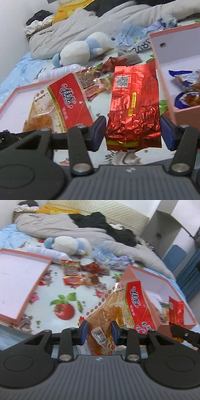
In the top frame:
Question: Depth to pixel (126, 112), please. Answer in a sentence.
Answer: From the lens, pixel (126, 112) is about 14.4cm away.

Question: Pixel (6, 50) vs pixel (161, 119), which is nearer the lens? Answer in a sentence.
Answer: Of pixel (6, 50) and pixel (161, 119), the lower depth value goes to pixel (161, 119).

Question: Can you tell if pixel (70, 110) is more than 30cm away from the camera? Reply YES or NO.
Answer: NO.

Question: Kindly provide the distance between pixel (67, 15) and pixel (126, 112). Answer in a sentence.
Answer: Between pixel (67, 15) and pixel (126, 112), the distance is 183.4cm.

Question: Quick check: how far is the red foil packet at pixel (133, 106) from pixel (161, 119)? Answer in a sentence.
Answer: The red foil packet at pixel (133, 106) and pixel (161, 119) are 2.8cm apart.

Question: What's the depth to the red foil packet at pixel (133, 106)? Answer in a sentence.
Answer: The image puts the red foil packet at pixel (133, 106) at a depth of 14.6cm.

